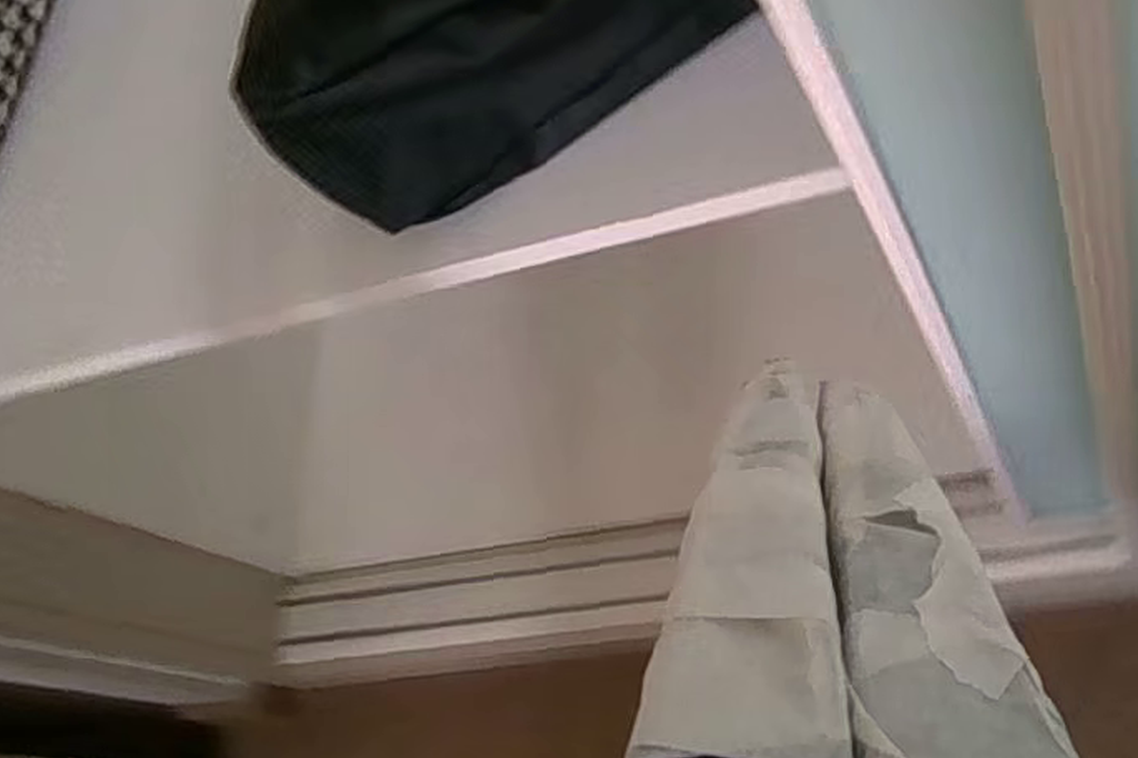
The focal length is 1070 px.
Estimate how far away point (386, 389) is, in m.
1.14
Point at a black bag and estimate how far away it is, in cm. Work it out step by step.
Pixel: (474, 17)
Endpoints: (241, 47), (705, 47)
Size in the image = 705 − 241 = 464 px
Real size ≈ 21.4 cm
Distance = focal length × real size ÷ size in the image = 1070 × 21.4 ÷ 464 = 49.3 cm
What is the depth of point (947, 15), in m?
0.29
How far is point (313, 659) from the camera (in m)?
1.07
